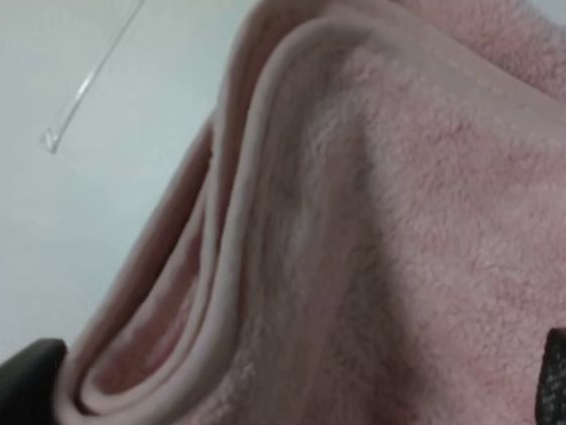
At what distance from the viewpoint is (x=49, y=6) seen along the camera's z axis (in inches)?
9.73

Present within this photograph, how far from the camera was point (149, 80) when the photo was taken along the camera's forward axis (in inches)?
9.27

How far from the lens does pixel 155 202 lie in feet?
0.751

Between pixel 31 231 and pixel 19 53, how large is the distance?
0.234ft

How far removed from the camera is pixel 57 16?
9.68 inches

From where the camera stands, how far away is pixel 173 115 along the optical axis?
23.2cm

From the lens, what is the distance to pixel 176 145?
23.1 centimetres

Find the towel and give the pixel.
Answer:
(412, 233)

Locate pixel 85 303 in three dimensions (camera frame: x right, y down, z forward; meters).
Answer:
(-0.074, 0.034, 0.231)

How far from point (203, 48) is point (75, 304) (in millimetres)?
108

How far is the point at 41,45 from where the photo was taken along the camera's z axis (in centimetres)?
24.6

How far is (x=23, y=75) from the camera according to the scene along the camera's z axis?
24.6cm

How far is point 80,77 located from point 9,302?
9.1cm

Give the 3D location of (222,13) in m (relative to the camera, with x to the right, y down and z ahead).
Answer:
(-0.023, -0.074, 0.232)

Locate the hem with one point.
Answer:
(241,211)
